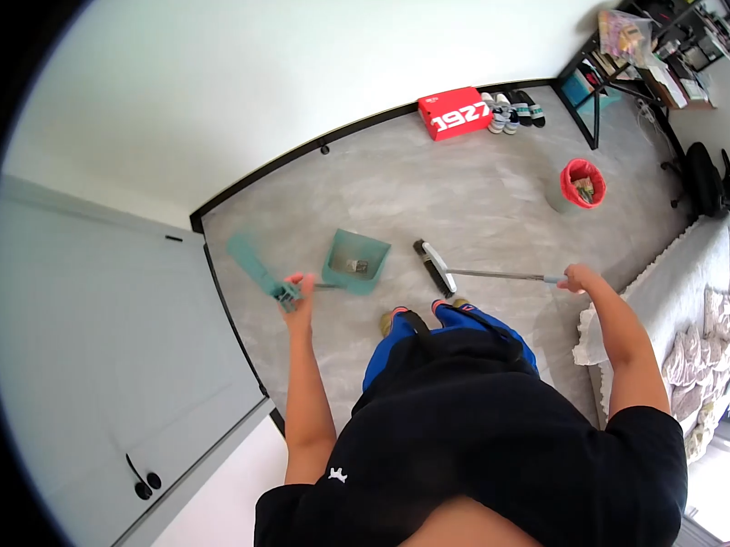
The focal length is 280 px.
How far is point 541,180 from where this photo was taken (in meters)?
1.290

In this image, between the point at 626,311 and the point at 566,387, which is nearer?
the point at 626,311

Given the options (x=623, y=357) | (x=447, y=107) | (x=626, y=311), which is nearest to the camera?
(x=623, y=357)

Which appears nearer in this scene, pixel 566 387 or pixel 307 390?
pixel 307 390

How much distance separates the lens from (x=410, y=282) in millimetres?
1303

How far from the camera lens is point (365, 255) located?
1.323 m

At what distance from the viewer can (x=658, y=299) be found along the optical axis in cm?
77.0

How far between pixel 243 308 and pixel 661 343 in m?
2.102

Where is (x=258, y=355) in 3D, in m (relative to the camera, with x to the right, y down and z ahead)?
(-0.575, 0.420, 1.361)

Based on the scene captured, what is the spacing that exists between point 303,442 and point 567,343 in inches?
56.89

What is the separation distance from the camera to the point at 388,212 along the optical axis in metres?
1.308

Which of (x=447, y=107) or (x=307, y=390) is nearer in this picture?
(x=307, y=390)

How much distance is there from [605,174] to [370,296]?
1.704m

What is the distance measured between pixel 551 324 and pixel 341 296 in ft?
3.772

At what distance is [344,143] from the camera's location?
1.369m

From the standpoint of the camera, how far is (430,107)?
1.221m

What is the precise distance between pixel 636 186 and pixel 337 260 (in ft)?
6.952

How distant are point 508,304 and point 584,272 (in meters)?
0.932

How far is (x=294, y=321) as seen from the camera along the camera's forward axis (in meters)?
0.471

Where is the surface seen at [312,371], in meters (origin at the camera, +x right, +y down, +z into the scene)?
(-0.093, 0.162, 0.444)

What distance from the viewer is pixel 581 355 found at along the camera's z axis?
3.193 feet

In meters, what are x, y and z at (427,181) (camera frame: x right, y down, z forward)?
(0.300, -0.461, 1.310)

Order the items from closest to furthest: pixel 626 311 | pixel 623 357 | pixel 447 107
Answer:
pixel 623 357 → pixel 626 311 → pixel 447 107
